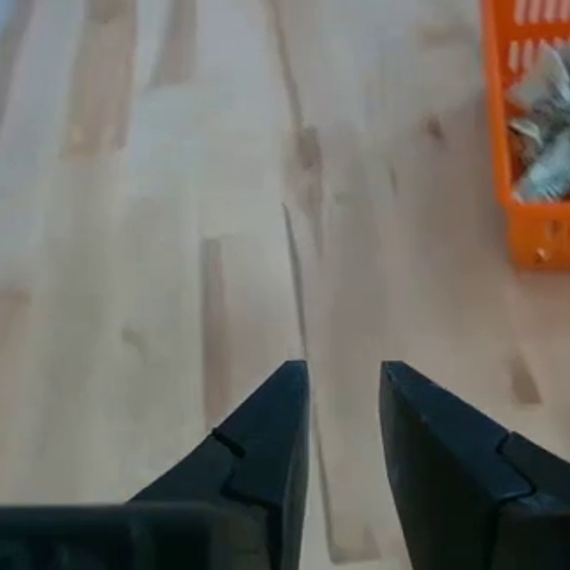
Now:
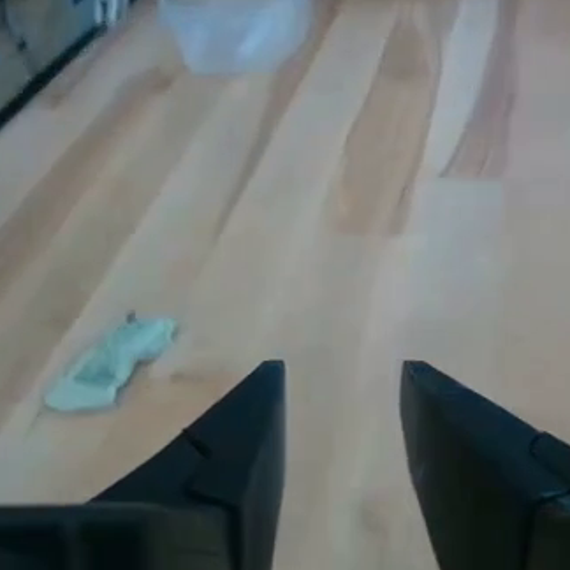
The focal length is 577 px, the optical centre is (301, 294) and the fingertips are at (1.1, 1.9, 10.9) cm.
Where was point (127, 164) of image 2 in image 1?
out of view
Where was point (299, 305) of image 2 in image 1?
[59, 221]
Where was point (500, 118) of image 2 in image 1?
[187, 34]
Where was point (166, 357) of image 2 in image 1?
out of view
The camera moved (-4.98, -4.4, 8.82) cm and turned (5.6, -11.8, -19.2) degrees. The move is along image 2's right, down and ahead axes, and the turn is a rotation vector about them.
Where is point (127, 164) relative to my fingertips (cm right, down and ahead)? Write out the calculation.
Match in image 1: out of view, so can't triangulate
Depth by eye ≈ 32.9 cm
Right of the camera = (x − centre x) × depth ÷ focal length = (127 − 301) × 32.9 ÷ 577 = -9.9 cm
Down from the camera = (y − centre y) × depth ÷ focal length = (164 − 294) × 32.9 ÷ 577 = -7.4 cm
From the fingertips = (right, down, depth) − fingertips = (-9.9, -7.4, 32.9) − (1.1, 1.9, 10.9) = (-11.0, -9.3, 22.0) cm
If I closed now, would that point be between the fingertips? no
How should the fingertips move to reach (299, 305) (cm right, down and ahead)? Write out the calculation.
Match in image 1: (59, 221)
Lens distortion: small
With the camera's turn undone = (59, 221) rotated by (-5.6, 11.8, 19.2) degrees = (215, 228)
Disparity in x = 215 − 299 = -84 px
Pixels from centre = 215 − 301 = -86 px
Depth = (focal length × move right − pixels from centre × move ahead) ÷ disparity = (577 × (-4.98) − (-86) × 8.82) ÷ (-84) = (-2873.46 − (-758.52)) ÷ (-84) = -2114.94 ÷ (-84) = 25.2 cm
Right of the camera = (x − centre x) × depth ÷ focal length = (299 − 301) × 25.2 ÷ 577 = -0.1 cm
Down from the camera = (y − centre y) × depth ÷ focal length = (305 − 294) × 25.2 ÷ 577 = 0.5 cm
From the fingertips = (right, down, depth) − fingertips = (-0.1, 0.5, 25.2) − (1.1, 1.9, 10.9) = (-1.2, -1.4, 14.3) cm
If I closed now, would that point be between the fingertips? no
